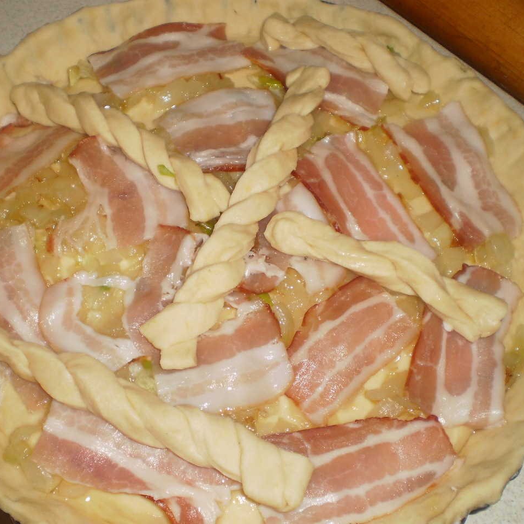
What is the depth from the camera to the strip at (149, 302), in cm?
31.7
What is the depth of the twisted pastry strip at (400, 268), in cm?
30.6
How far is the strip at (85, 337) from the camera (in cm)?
29.9
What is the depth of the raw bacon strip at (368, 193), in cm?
33.7
